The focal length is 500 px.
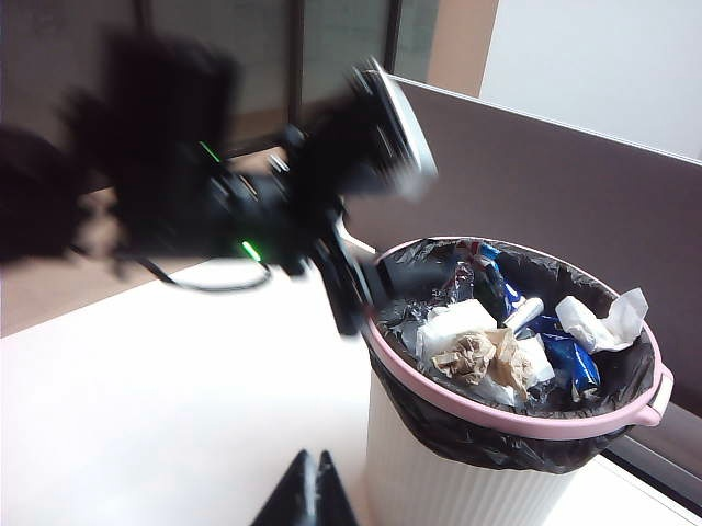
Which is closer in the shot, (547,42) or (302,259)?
(302,259)

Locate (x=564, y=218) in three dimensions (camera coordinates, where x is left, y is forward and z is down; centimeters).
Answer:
(-28.3, 68.4, -5.9)

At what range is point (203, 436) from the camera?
1.980ft

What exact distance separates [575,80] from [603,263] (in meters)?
1.493

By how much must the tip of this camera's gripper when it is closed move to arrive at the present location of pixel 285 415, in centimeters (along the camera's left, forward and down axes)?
(8.3, 54.4, 16.1)

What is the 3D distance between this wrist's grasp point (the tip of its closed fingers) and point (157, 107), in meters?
0.182

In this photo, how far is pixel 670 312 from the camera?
0.633 meters

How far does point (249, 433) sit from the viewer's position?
0.612 metres

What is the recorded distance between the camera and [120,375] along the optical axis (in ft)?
2.215

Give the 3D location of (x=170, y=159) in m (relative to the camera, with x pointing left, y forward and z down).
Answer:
(0.087, 0.232, -0.047)

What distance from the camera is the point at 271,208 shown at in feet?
0.944

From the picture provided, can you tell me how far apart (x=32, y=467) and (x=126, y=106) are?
0.513 meters

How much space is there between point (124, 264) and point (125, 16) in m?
2.831

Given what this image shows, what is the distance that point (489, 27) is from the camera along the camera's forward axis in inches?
72.11

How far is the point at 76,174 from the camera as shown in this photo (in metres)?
0.240

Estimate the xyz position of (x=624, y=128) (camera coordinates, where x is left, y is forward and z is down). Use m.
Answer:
(-1.063, 1.995, -0.528)

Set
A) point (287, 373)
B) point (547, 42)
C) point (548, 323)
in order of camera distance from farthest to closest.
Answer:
1. point (547, 42)
2. point (287, 373)
3. point (548, 323)

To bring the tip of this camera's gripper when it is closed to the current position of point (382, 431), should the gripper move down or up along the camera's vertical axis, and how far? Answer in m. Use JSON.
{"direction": "down", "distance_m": 0.119}

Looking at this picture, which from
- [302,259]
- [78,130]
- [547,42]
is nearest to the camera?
[78,130]

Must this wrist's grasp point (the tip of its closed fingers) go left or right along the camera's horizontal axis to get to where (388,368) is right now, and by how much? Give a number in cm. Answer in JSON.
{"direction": "right", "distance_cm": 3.3}

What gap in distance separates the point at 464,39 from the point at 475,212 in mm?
1560

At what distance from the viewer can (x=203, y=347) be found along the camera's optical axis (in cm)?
73.2

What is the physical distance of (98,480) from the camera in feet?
1.788

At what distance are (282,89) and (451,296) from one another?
10.910ft

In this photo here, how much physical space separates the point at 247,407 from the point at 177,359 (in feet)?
0.450

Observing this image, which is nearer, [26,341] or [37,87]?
[26,341]

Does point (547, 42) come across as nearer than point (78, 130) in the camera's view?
No
